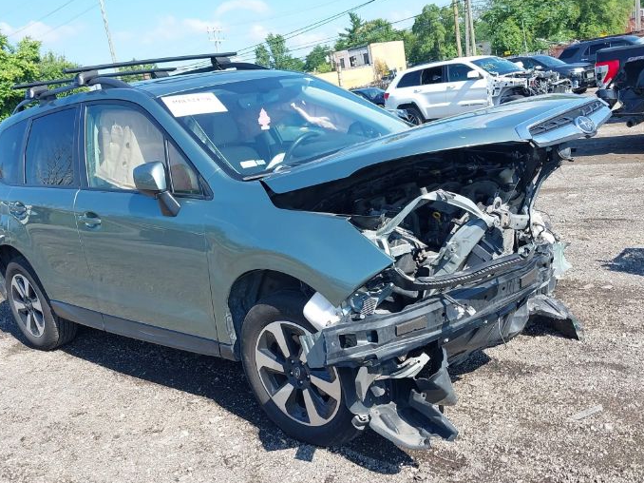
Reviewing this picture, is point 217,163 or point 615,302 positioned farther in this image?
point 615,302

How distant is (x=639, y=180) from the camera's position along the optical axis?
901 centimetres

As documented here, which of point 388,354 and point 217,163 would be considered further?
point 217,163

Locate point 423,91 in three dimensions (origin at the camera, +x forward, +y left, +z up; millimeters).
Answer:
(18483, -2724, 4037)

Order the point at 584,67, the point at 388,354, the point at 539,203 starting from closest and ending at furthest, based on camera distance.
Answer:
1. the point at 388,354
2. the point at 539,203
3. the point at 584,67

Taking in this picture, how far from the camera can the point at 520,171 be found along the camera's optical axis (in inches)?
146

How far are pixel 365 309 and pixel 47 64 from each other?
52528 millimetres

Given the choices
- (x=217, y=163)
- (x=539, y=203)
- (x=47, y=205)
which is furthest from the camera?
(x=539, y=203)

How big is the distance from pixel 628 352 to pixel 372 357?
205 cm

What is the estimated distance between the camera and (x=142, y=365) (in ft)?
17.0

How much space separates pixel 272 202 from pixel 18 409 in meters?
2.65

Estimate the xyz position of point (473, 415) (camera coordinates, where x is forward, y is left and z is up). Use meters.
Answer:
(3.75, -0.83, -0.95)

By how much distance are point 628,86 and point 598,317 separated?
22.9ft

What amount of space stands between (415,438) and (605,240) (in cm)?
422

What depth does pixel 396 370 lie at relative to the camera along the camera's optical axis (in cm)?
319

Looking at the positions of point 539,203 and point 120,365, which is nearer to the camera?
point 120,365

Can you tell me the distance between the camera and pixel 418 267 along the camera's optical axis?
3362mm

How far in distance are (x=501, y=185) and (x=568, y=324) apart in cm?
131

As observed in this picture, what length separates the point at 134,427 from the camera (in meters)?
4.19

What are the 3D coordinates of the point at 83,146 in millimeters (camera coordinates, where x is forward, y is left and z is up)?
(4781, 1702, 673)

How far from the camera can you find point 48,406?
4.71 m

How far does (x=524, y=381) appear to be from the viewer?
4049 millimetres

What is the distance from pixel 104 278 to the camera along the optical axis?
460 centimetres
